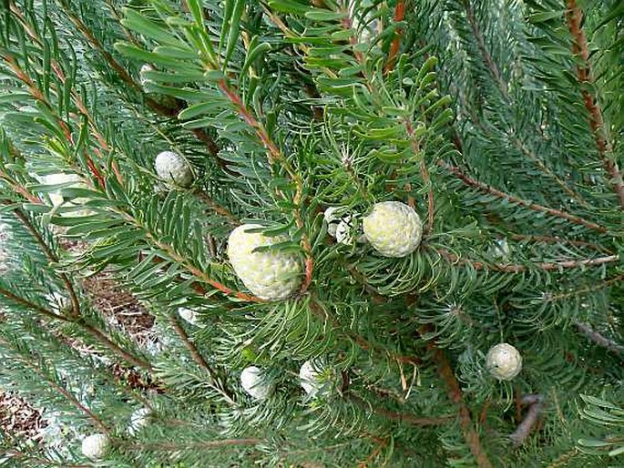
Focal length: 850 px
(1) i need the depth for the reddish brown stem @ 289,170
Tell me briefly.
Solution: It's about 411mm away.
